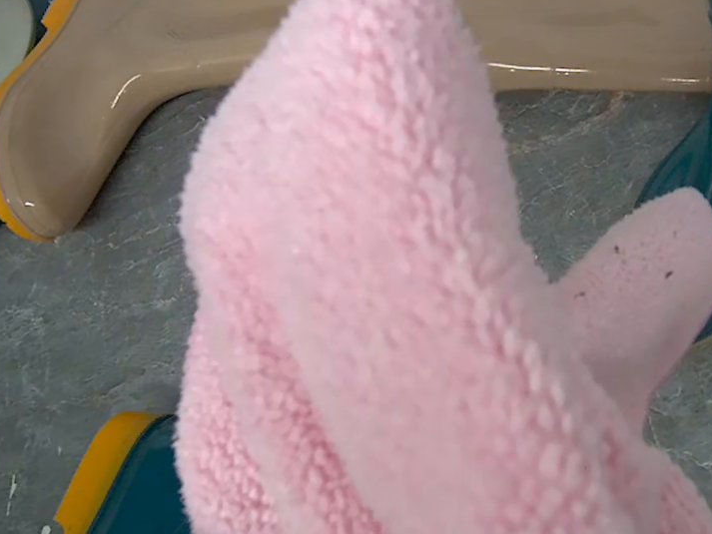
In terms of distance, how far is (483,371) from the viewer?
0.227 ft

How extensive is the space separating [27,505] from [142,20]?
35.6 cm

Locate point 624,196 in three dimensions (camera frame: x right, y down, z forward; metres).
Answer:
(0.176, -0.043, 0.409)

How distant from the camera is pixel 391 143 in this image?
73 mm

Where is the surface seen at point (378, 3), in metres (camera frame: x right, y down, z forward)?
(0.003, -0.028, 0.075)

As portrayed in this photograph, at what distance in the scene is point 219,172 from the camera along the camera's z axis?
0.299ft

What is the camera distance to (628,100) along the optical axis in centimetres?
42.9

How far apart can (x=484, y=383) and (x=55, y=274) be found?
0.604 metres

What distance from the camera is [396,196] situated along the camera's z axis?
0.073 m

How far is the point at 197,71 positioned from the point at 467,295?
0.549 m

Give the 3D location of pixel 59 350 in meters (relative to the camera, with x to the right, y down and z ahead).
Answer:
(-0.212, 0.056, 0.591)

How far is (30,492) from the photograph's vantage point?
0.554 m

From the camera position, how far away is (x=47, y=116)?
1.929 ft

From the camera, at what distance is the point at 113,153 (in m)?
0.611

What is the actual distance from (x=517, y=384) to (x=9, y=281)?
64.3cm

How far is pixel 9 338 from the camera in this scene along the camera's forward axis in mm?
620
